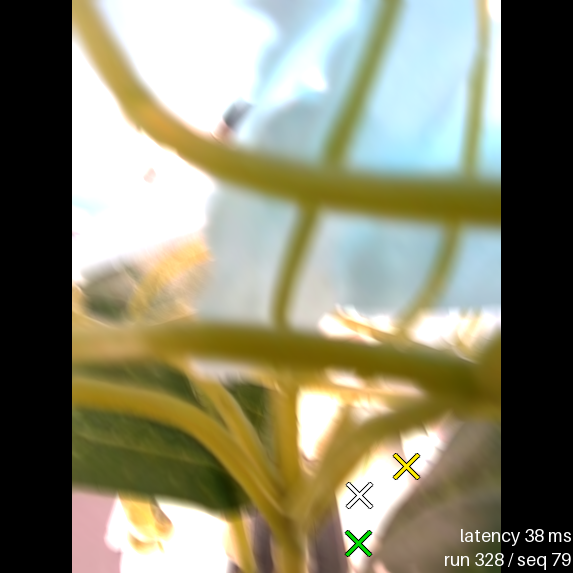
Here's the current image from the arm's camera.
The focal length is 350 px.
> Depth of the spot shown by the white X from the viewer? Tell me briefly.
408 mm.
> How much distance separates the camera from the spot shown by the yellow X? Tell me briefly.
407 mm from the camera.
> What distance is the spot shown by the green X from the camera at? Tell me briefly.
About 374 mm from the camera.
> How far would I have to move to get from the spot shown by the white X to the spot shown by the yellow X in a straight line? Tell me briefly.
approx 65 mm
